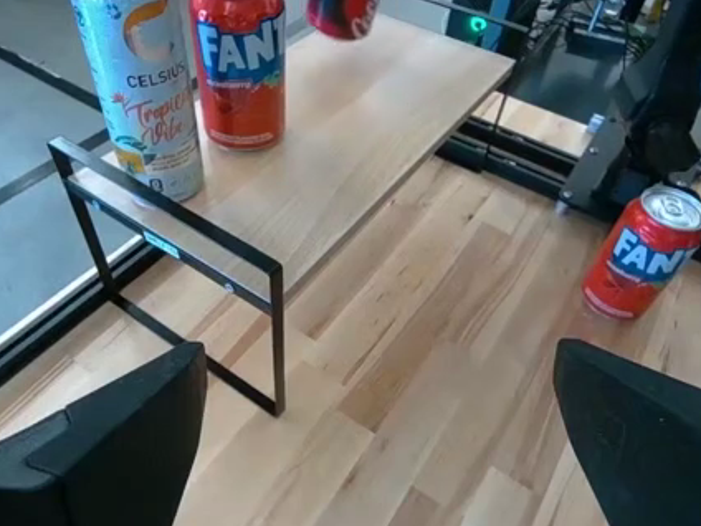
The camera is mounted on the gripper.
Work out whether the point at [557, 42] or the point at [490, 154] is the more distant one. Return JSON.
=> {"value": "point at [557, 42]"}
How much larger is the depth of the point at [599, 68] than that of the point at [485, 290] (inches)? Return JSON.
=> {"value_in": 73.5}
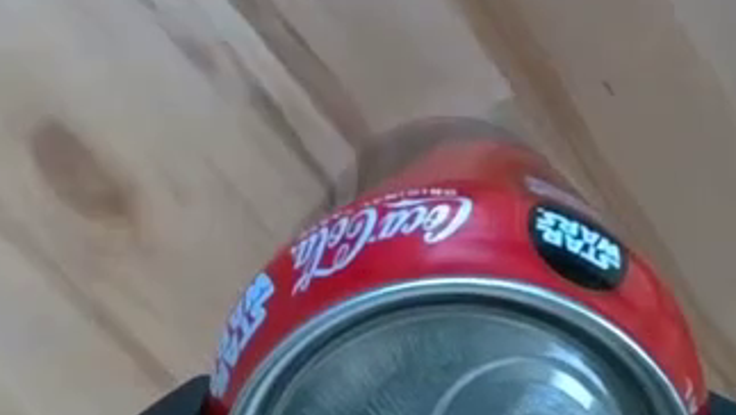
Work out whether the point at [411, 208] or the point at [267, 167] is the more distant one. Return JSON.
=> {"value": "point at [267, 167]"}
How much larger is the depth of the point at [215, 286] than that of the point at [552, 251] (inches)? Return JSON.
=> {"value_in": 5.7}
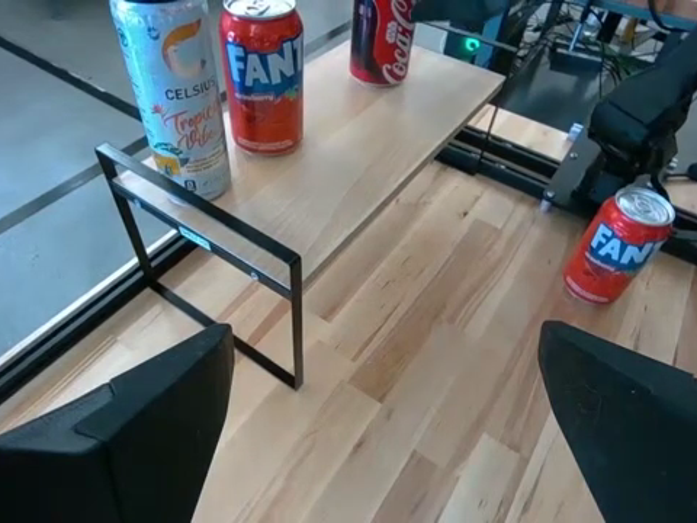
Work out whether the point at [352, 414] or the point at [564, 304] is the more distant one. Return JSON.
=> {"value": "point at [564, 304]"}
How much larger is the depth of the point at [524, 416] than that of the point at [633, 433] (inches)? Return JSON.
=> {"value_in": 14.2}
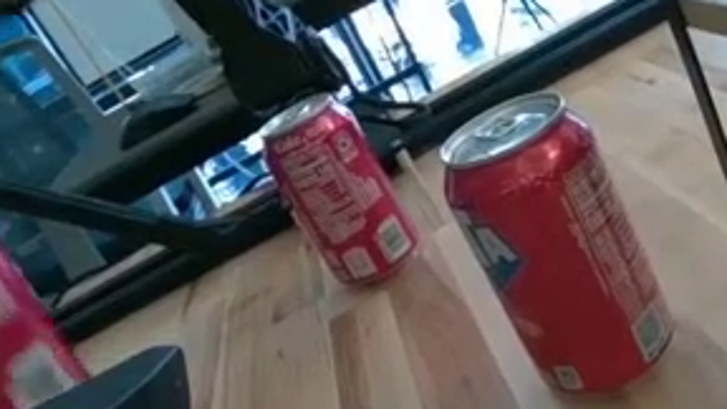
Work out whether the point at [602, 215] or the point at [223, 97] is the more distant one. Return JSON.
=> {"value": "point at [223, 97]"}
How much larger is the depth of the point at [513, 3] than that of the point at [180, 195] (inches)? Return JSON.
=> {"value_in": 88.5}
